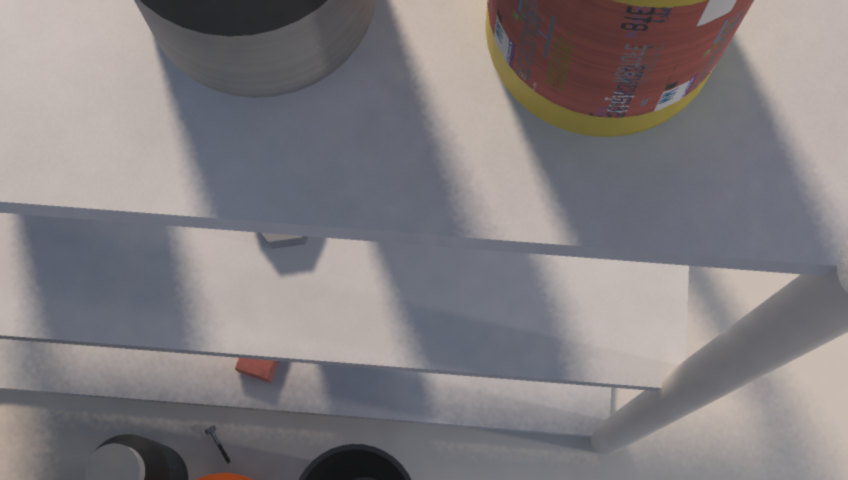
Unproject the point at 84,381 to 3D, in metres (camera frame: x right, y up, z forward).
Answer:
(-0.213, -0.089, 0.799)

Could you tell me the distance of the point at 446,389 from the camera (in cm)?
79.5

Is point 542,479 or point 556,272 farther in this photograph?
point 542,479

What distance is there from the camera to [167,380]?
2.619ft

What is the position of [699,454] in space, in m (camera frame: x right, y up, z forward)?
(0.172, -0.134, 0.797)

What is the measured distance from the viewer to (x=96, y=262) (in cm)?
56.3

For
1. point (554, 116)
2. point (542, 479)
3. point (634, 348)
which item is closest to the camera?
point (554, 116)

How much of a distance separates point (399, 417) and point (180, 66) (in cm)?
50.1

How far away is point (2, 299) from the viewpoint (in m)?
0.560

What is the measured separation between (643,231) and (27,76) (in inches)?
6.26

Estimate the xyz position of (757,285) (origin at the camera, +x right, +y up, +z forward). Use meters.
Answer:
(0.215, -0.029, 0.821)

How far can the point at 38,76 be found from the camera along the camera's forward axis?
32.2cm

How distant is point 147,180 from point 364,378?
49.4 centimetres

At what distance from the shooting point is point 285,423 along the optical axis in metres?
0.803

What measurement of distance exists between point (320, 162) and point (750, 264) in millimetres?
109

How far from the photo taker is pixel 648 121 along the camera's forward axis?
0.310 metres

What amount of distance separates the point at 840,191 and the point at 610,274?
24.9cm

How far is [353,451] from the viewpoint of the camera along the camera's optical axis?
2.316 ft

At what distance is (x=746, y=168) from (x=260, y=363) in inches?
20.09

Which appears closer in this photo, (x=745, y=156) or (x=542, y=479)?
(x=745, y=156)

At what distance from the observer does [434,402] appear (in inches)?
31.25

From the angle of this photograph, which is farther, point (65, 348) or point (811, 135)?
point (65, 348)

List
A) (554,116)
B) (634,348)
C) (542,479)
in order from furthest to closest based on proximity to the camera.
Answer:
(542,479)
(634,348)
(554,116)
